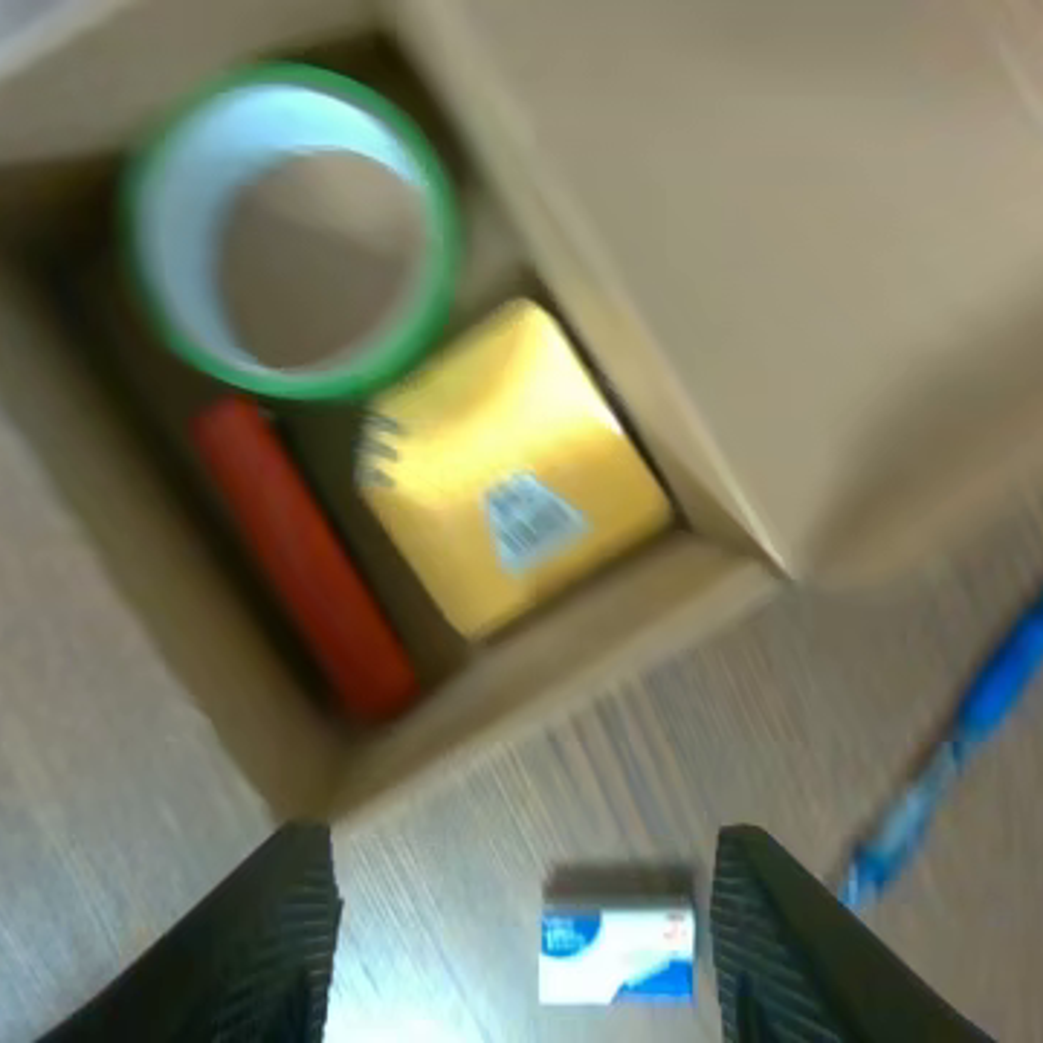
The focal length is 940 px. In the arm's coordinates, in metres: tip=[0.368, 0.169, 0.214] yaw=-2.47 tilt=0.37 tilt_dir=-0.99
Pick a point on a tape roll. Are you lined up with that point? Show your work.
Tape roll: pixel (282, 114)
Going straight down, the gripper lands at: (508, 589)
Error right in the image ≈ -0.067 m
Error up in the image ≈ 0.141 m
Image right, in the arm's axes = (cos(yaw), sin(yaw)) = (cos(-2.47), sin(-2.47)) = (-0.783, -0.622)
Image up, in the arm's axes = (-sin(yaw), cos(yaw)) = (0.622, -0.783)
Move = error right × image right + error up × image up = -0.067 × (-0.783, -0.622) + 0.141 × (0.622, -0.783) = (0.140, -0.069) m
New position = tip + move = (0.368, 0.169) + (0.140, -0.069) = (0.508, 0.100) m
Distance to move = √(0.140² + (-0.069)²) = 0.156 m
Lined up (within 0.02 m)? 0.156 ≥ 0.02, so no
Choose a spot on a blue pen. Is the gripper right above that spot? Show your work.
Blue pen: pixel (1021, 653)
Going straight down, the gripper lands at: (508, 589)
Error right in the image ≈ 0.170 m
Error up in the image ≈ -0.021 m
Image right, in the arm's axes = (cos(yaw), sin(yaw)) = (cos(-2.47), sin(-2.47)) = (-0.783, -0.622)
Image up, in the arm's axes = (-sin(yaw), cos(yaw)) = (0.622, -0.783)
Move = error right × image right + error up × image up = 0.170 × (-0.783, -0.622) + (-0.021) × (0.622, -0.783) = (-0.146, -0.089) m
New position = tip + move = (0.368, 0.169) + (-0.146, -0.089) = (0.222, 0.080) m
Distance to move = √((-0.146)² + (-0.089)²) = 0.171 m
Lined up (within 0.02 m)? 0.171 ≥ 0.02, so no
